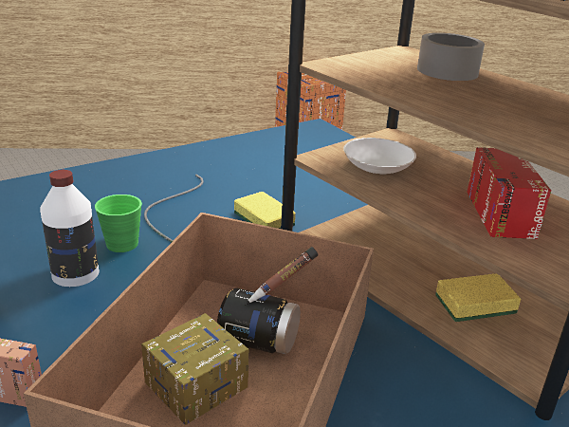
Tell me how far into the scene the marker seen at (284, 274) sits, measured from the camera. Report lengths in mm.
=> Around 794 mm.
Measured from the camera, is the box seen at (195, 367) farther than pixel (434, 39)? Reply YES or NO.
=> NO
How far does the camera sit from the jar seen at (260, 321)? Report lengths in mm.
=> It's 781 mm away.
